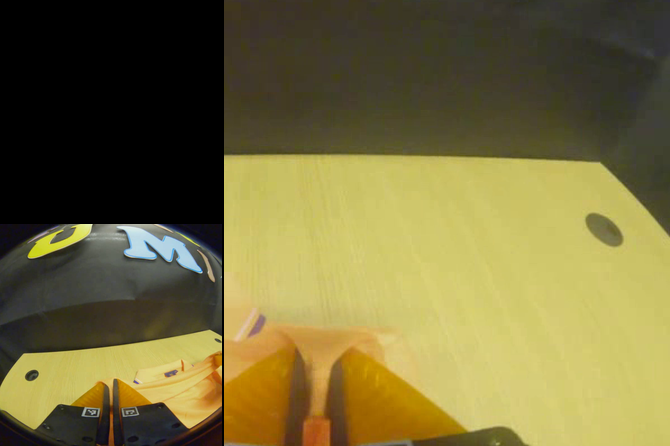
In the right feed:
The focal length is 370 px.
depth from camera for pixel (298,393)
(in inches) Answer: 4.0 inches
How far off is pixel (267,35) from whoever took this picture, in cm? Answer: 20.8 centimetres
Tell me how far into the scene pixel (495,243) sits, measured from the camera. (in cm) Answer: 31.4 centimetres
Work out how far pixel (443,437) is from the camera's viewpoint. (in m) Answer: 0.078 metres
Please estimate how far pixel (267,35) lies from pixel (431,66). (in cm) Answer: 14.4 centimetres
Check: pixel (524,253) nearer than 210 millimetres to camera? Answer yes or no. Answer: no
